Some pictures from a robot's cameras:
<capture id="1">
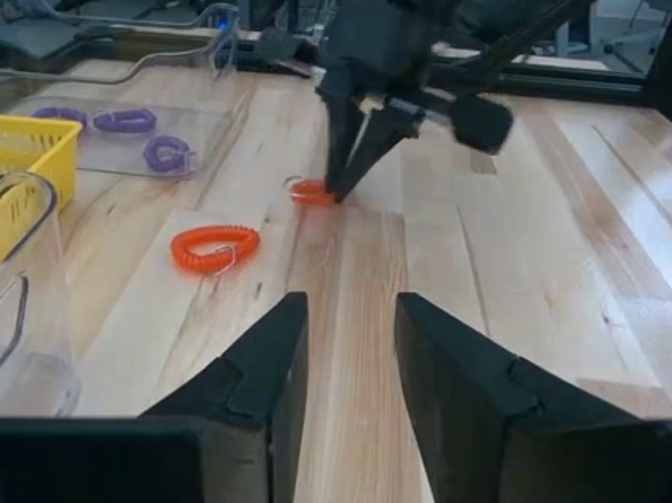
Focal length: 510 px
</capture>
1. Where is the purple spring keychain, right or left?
Left
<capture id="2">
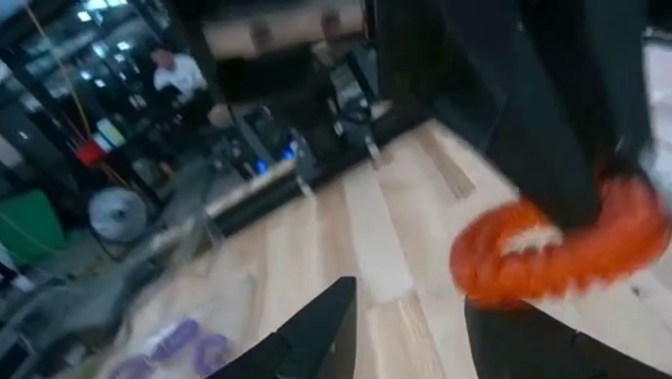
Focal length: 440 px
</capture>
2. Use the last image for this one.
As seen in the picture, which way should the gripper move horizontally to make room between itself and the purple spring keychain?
Right
